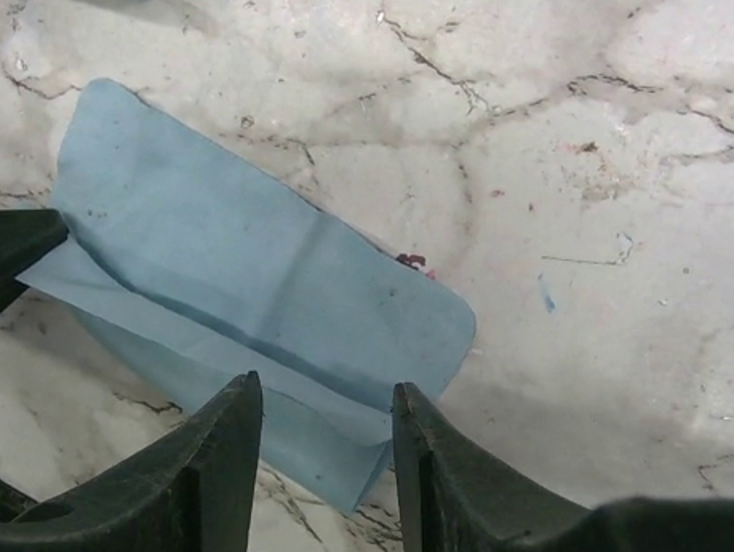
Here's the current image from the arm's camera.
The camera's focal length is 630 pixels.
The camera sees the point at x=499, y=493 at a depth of 8.0 centimetres.
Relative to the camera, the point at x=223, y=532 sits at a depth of 10.5 centimetres.
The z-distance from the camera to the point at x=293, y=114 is 17.2 centimetres.
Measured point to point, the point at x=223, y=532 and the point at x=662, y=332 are 11.2 centimetres apart.
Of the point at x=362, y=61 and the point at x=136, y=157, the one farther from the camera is the point at x=136, y=157.
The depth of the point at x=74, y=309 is 20.7 centimetres.
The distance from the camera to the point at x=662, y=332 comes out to 15.2 centimetres.
